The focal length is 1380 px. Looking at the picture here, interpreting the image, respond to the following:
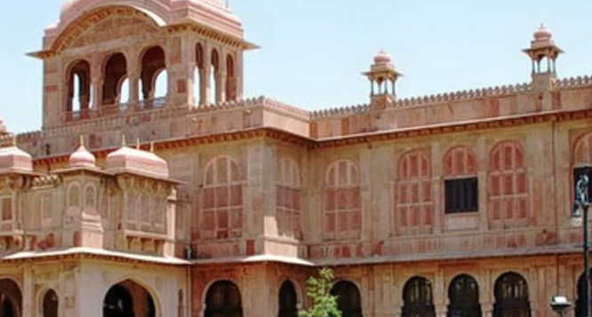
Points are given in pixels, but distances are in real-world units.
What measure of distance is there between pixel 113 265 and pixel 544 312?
12154 mm

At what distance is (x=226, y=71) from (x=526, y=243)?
12.5m

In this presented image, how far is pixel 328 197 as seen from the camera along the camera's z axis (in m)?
42.4

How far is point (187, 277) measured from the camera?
138 feet

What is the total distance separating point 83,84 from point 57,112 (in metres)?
1.39

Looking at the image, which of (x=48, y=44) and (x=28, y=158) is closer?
(x=28, y=158)

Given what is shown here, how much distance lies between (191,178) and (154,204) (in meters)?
2.05

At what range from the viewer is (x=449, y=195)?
133 feet

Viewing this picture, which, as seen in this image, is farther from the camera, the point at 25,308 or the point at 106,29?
the point at 106,29

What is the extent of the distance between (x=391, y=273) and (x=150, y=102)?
392 inches

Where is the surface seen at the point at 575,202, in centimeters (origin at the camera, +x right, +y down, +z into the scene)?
(746, 119, 3715)

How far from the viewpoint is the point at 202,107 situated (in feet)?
140

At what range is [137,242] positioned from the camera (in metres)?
40.0

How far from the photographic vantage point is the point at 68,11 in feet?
154

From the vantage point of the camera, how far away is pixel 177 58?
4390 cm

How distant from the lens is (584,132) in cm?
3838

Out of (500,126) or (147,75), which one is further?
(147,75)

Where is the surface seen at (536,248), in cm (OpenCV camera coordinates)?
(666, 249, 3848)

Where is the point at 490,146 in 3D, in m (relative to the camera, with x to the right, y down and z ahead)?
(5.56, -0.33, 39.77)

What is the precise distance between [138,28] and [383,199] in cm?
1033

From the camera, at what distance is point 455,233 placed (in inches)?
1578
